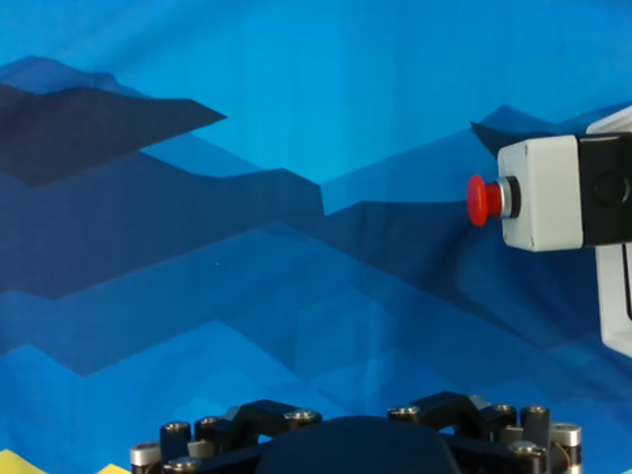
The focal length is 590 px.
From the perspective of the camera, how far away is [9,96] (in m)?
0.462

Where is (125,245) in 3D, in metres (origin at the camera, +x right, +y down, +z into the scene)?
(-0.142, 0.007, 0.459)

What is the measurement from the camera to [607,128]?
16.07 inches

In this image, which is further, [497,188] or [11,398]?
[11,398]

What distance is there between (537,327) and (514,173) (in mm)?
123

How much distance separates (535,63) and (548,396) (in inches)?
9.92

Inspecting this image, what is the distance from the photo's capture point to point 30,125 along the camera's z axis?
46.2cm

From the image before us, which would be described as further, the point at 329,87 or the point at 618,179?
the point at 329,87

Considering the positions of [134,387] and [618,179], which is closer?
[618,179]

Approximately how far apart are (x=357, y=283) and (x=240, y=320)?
93 mm

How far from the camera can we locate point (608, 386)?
436 mm

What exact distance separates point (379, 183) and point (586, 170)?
14.7 cm

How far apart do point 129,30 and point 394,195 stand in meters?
0.231

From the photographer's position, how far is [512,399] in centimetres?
44.1

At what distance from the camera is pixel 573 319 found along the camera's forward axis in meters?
0.438

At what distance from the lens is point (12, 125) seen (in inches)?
18.20

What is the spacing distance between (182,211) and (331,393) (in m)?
0.177

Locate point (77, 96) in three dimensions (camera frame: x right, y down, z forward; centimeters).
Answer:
(-17.6, -10.4, 45.9)

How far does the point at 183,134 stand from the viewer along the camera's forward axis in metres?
0.455

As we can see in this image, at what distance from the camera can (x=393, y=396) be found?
1.465 feet

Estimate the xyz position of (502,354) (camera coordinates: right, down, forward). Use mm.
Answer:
(141, 89, 442)
